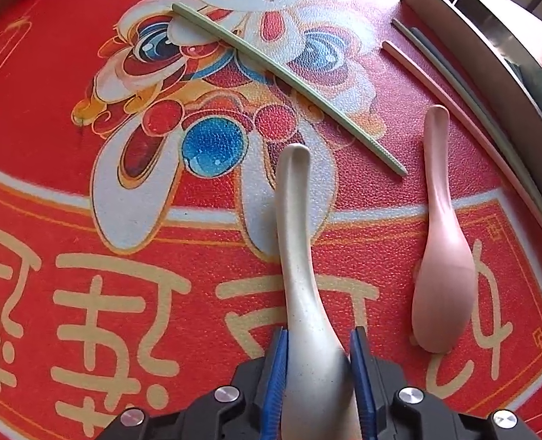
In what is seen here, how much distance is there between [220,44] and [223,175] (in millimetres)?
110

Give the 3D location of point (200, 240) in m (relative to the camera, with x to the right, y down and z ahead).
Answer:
(-0.032, 0.009, 0.143)

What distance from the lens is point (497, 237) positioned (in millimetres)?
160

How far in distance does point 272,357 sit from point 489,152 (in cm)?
20.1

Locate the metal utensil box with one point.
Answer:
(514, 83)

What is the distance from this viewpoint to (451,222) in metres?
0.144

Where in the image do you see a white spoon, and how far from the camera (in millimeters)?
(298,272), 132 millimeters

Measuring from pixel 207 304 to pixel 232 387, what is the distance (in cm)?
5.9

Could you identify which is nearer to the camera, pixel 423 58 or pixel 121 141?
pixel 121 141

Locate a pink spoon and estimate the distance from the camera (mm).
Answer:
(437, 281), 128 mm

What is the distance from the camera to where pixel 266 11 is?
0.720 feet

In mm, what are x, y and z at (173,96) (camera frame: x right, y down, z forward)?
(-60, -75, 174)

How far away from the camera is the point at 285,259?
13.6 centimetres

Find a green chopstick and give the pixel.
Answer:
(289,78)

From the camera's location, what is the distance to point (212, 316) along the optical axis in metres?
0.130

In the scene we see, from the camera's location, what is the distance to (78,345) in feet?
0.389

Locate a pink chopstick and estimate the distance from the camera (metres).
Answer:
[481,136], 0.185 metres

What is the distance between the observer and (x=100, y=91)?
0.174 meters

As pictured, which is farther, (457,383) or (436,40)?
(436,40)

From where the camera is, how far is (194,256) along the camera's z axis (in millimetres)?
140

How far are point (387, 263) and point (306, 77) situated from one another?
0.127 m

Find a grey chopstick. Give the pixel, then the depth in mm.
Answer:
(463,83), 206 mm

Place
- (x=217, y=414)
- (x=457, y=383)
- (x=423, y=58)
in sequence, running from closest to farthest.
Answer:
(x=217, y=414), (x=457, y=383), (x=423, y=58)
